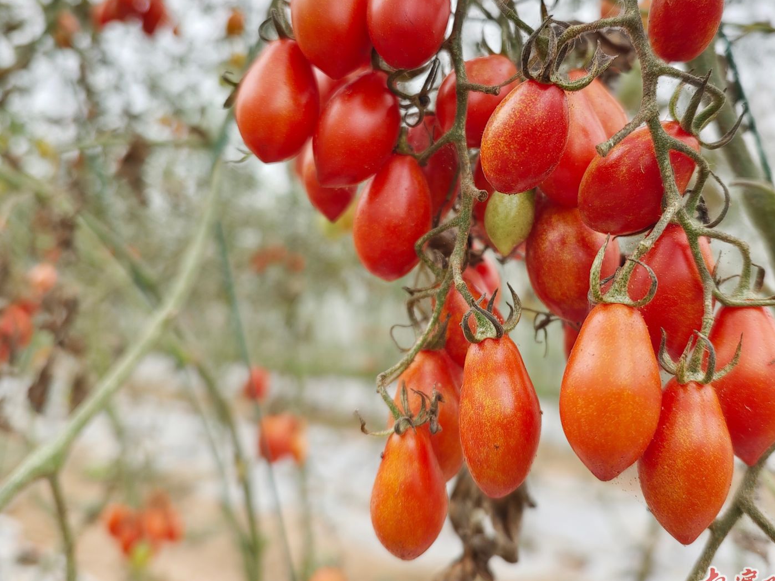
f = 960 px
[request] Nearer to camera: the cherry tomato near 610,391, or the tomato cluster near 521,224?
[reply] The cherry tomato is in front.
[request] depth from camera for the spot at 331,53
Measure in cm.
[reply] Somewhere near 27.4 cm.
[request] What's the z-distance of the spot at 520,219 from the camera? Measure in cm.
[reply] I'd say 25.2 cm.
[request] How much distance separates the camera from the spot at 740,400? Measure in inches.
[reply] Roughly 9.1 in.
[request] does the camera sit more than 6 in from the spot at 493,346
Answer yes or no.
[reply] Yes.
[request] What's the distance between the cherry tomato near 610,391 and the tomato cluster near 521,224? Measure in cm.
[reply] 5.8 cm
